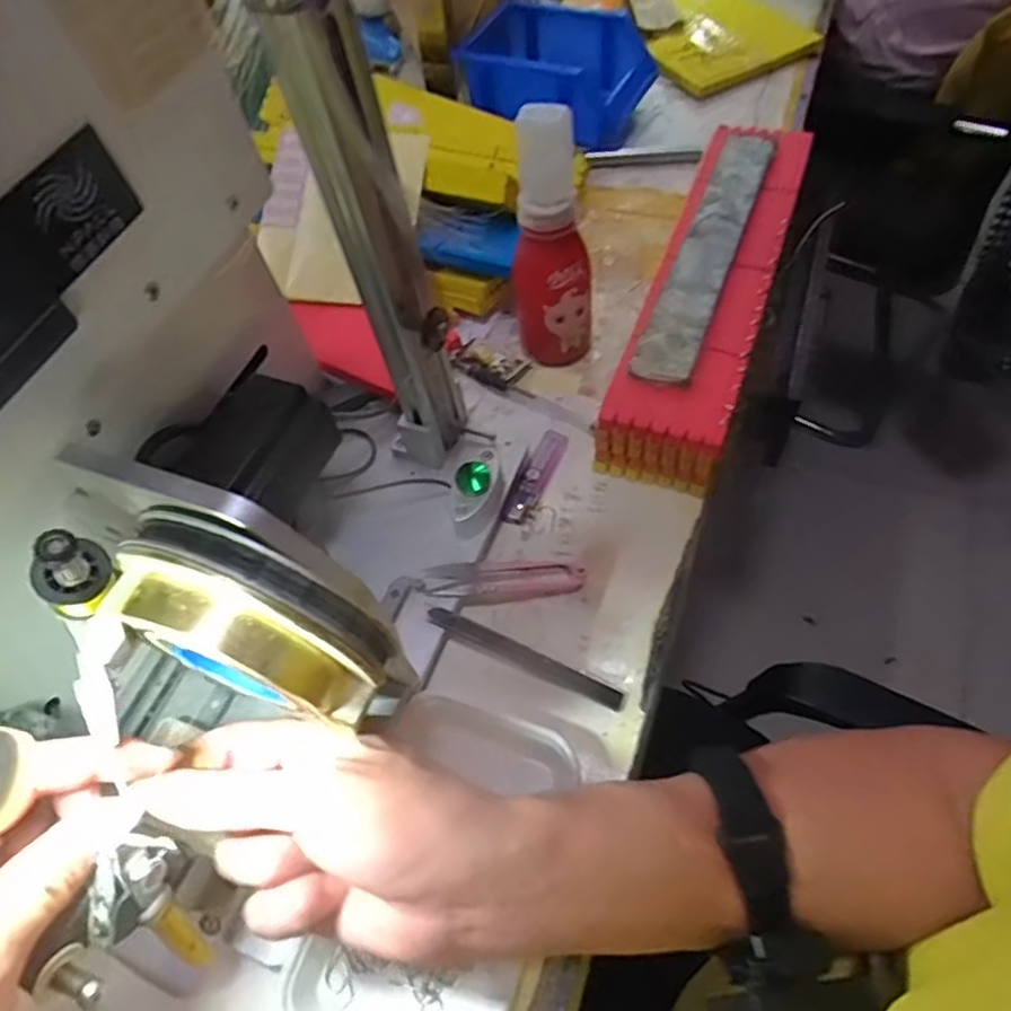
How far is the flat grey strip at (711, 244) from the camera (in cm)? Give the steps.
Endpoints: (754, 134), (655, 383)
Real span ≈ 20.0 cm
Span in pixels = √((754 − 655)² + (383 − 134)²) = 268 px
Focal length ≈ 690 px
Depth = focal length × real span / span in pixels = 690 × 20.0 / 268 = 51.5 cm
